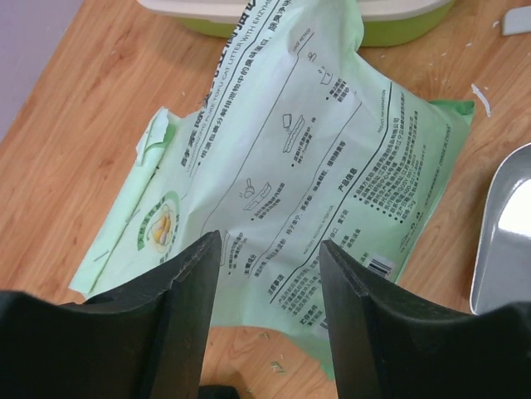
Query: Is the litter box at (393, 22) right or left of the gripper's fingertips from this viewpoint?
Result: right
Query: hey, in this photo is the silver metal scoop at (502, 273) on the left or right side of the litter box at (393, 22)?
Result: right
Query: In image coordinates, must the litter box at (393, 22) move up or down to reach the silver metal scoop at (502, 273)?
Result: down
